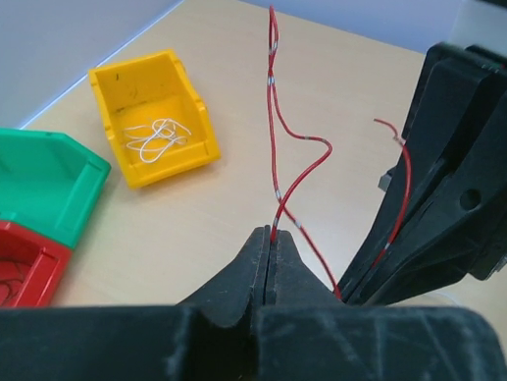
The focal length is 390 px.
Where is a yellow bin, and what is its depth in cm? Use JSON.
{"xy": [144, 94], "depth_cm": 56.8}
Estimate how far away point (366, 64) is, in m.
0.662
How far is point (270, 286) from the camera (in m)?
0.089
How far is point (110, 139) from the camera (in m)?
0.443
